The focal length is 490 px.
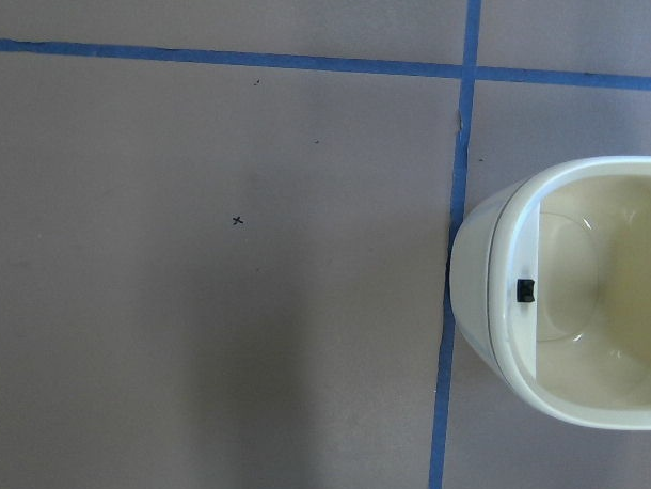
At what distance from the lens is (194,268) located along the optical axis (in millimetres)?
381

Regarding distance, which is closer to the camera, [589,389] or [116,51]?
[589,389]

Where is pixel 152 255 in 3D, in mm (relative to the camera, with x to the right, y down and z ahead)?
(-134, 9, 383)

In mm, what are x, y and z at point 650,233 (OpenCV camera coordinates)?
(207, -7, 314)

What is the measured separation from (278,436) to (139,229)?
0.632 feet

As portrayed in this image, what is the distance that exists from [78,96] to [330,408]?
31.0 centimetres

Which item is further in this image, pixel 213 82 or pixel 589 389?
pixel 213 82

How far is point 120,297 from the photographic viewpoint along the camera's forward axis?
38.4 cm

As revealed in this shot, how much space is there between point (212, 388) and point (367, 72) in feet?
0.885

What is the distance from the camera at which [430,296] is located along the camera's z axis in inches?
14.73

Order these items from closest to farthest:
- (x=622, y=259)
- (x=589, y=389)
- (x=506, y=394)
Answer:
(x=589, y=389) → (x=622, y=259) → (x=506, y=394)

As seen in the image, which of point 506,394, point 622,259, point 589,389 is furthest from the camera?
point 506,394

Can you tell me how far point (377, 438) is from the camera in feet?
1.234

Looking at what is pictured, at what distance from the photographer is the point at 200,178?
1.249 ft

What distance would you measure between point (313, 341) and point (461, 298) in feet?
0.398

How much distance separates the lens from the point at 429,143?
1.225 ft

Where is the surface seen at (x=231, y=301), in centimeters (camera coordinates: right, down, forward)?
(-7.3, 4.4, 38.1)

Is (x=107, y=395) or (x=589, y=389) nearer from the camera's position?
(x=589, y=389)

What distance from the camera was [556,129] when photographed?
37.0 centimetres

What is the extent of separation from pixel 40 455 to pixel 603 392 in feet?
1.346

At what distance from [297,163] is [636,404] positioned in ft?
0.870

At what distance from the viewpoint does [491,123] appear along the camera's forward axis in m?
0.372

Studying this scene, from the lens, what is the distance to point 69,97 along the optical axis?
0.385 metres
